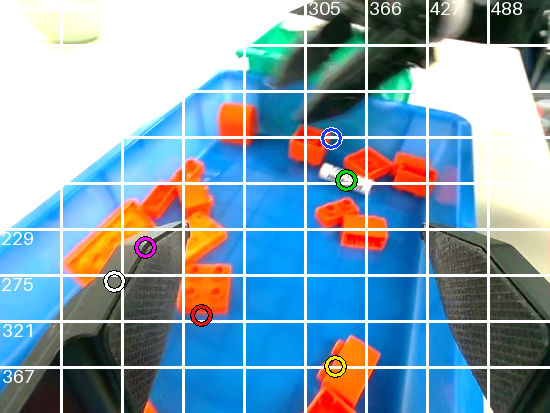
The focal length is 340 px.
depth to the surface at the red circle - 20.4 centimetres.
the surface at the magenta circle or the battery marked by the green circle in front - The surface at the magenta circle.
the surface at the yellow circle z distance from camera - 17.2 centimetres.
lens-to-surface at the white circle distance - 6.5 centimetres.
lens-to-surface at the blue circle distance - 31.8 centimetres.
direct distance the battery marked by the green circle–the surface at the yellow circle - 15.2 centimetres.
